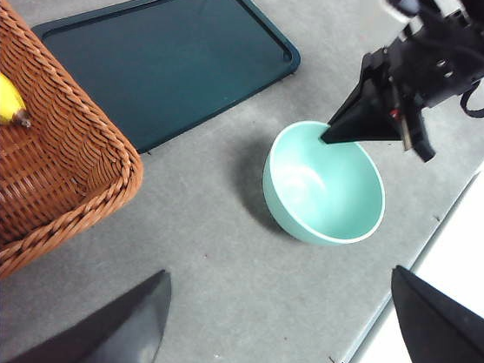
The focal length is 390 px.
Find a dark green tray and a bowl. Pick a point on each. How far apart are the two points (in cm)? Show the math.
Dark green tray: at (164, 57), depth ≈ 42.5 cm
Bowl: at (324, 184), depth ≈ 41.5 cm
Gap across the image ≈ 21.8 cm
Depth gap = 42.5 - 41.5 = 1.0 cm
Distance = √(gap across the image² + depth gap²) = √(21.8² + 1.0²) = 21.8 cm
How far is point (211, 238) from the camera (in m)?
0.35
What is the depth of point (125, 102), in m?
0.38
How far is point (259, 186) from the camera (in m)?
0.40
